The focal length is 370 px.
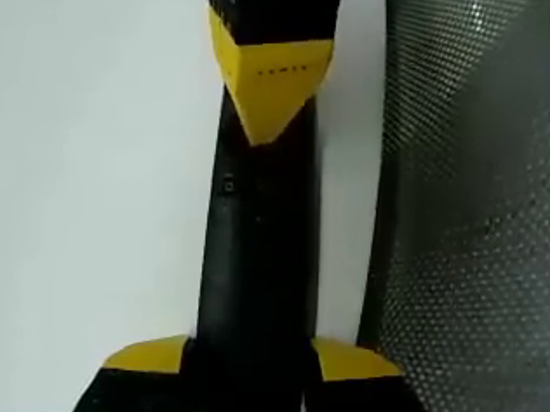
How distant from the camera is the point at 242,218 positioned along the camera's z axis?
0.442 ft

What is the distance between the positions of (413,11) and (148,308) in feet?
0.648

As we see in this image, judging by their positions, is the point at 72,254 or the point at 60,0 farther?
the point at 60,0

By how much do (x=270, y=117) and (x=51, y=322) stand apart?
4.80 inches

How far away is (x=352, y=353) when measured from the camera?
0.098 meters

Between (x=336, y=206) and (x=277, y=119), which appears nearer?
(x=277, y=119)

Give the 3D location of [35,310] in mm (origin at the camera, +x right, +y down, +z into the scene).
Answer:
(-101, 49, 130)

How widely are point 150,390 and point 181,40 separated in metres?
0.162

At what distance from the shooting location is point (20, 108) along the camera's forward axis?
6.21 inches

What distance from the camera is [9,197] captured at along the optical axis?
0.144 metres

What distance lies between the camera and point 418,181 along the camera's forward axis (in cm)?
14.9

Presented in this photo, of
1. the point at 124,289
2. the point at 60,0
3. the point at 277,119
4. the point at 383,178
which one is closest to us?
the point at 277,119

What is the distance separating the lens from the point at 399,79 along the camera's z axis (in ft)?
0.563

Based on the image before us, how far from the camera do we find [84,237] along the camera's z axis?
0.462ft

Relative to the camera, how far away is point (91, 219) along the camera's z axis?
14.3cm

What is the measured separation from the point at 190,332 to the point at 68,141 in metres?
0.104

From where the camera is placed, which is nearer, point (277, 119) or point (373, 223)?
point (277, 119)

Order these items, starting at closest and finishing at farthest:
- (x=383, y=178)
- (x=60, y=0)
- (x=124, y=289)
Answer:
(x=124, y=289) → (x=383, y=178) → (x=60, y=0)

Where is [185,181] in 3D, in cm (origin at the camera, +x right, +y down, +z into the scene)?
(-3.7, -1.0, 15.0)

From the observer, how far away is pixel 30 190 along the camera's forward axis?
0.145 m

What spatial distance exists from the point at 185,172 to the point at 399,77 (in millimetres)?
116

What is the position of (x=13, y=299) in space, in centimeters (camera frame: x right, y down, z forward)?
(-11.4, 4.6, 13.0)

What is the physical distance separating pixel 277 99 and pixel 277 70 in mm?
12
